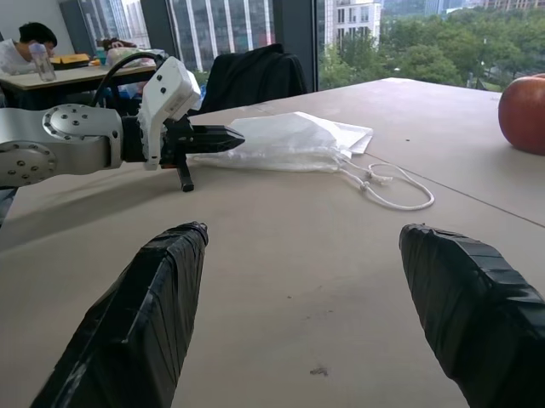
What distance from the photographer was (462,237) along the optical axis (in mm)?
79

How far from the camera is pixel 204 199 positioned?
0.330 m

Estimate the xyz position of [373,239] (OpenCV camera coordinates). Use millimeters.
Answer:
(81, 28, 260)

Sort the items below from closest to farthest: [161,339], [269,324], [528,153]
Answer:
[161,339], [269,324], [528,153]

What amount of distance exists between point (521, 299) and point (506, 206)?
278mm

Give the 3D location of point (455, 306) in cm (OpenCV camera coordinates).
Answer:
(4.0, 2.2, 7.1)

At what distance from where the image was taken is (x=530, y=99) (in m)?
0.356

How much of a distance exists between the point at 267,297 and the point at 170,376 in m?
0.146

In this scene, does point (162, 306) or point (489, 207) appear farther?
point (489, 207)

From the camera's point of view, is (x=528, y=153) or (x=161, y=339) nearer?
(x=161, y=339)

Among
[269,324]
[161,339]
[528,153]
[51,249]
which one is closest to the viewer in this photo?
[161,339]

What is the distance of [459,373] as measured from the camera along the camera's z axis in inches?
2.77

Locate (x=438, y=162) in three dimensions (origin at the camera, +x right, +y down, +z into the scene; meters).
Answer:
(0.192, -0.046, 0.379)

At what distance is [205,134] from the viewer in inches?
14.69

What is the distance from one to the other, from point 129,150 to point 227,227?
0.143 metres

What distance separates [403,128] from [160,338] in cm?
50.0

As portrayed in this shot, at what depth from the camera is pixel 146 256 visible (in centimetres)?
7.2

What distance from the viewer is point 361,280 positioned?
22.0 cm

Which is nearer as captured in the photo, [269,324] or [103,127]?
[269,324]

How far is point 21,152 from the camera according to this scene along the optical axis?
0.282 m

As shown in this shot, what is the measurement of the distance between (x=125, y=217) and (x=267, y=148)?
0.182 m

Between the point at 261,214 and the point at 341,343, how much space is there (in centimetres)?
15.0

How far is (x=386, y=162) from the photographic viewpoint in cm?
38.9
